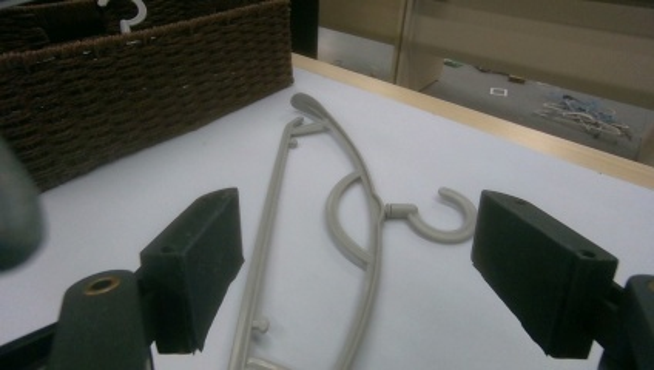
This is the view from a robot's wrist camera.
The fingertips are 5.4 inches off the table.
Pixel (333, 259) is 0.0 inches above the table.
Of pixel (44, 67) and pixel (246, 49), pixel (246, 49) is lower.
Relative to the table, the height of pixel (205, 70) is 2.5 inches.
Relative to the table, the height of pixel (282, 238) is 0.0 inches.
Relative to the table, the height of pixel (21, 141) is 2.1 inches.
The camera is 8.4 inches above the table.
